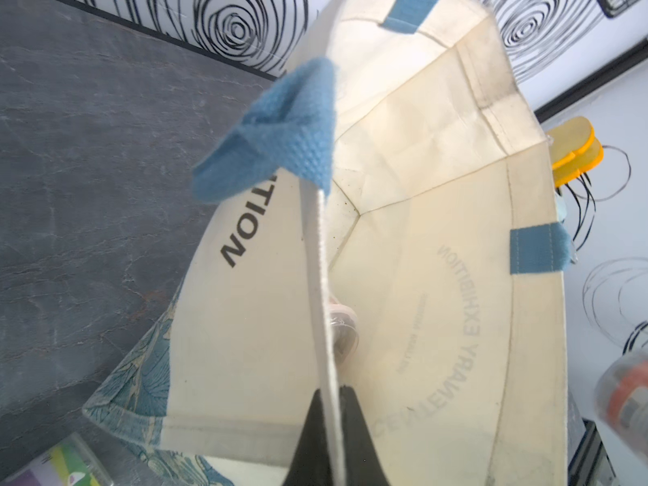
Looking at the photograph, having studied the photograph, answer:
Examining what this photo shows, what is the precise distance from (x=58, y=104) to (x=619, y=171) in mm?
995

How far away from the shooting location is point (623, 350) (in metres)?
0.61

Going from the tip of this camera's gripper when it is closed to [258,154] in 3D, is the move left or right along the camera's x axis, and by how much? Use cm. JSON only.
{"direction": "left", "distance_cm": 2.1}

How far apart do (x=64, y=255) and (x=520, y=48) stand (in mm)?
762

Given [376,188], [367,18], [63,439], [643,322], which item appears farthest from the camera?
[643,322]

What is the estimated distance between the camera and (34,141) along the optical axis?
0.23m

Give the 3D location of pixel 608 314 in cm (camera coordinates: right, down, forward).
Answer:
(68.4, 16.1, 62.8)

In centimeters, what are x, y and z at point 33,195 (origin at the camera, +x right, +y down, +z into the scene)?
(-22.6, -3.5, 21.9)

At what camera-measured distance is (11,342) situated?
0.19 meters

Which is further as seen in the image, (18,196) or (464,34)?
(18,196)

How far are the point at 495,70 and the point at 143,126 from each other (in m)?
0.32

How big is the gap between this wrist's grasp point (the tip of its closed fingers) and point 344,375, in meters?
0.15

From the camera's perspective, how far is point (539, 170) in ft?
0.71

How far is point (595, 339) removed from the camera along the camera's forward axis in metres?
0.65

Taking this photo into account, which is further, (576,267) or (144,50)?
(576,267)

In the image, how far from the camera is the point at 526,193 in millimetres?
221

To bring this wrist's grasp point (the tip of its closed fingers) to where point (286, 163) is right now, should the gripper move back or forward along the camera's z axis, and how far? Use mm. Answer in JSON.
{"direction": "back", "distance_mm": 25}

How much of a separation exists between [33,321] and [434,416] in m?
0.29

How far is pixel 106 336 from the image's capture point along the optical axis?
0.704 feet

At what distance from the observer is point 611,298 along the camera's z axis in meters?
0.62

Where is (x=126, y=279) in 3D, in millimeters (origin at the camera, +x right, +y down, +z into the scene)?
(-166, 29, 234)

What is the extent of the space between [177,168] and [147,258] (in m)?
0.10

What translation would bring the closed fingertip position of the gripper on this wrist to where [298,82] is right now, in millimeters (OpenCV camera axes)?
(-10, -94, -16)

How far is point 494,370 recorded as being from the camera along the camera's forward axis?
18.9 cm

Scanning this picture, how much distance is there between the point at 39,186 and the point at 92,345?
0.13 m

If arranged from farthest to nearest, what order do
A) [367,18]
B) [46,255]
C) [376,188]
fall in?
[376,188] > [46,255] > [367,18]
